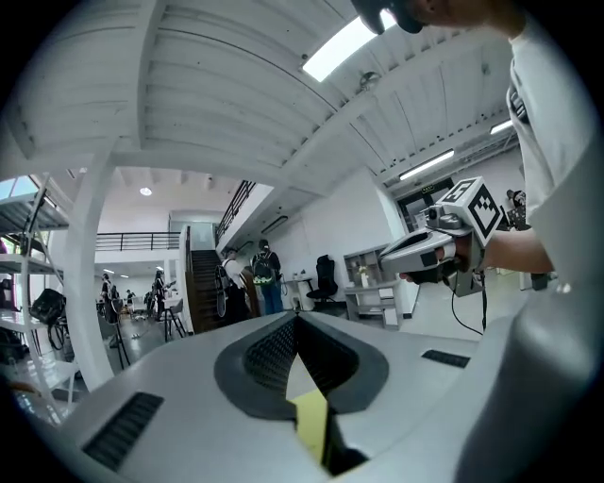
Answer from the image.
**Give the 3D distance separating the spot at pixel 321,167 and the spot at pixel 204,234.**
About 7.14 metres apart.

**I want to know how far the spot at pixel 204,234 is from the camera.**
Somewhere near 6.82 metres.

**how far away is the spot at pixel 283,233 from the camera in this shot**
4.17 metres.

**camera to the spot at pixel 366,148 distance pls**
Roughly 1.97 metres from the viewpoint.

**does the spot at pixel 334,238 sit closer to the lens than the spot at pixel 321,167 does**
no

**Estimate how far from the lens the spot at pixel 201,280 is.**
Looks like 3.76 metres.

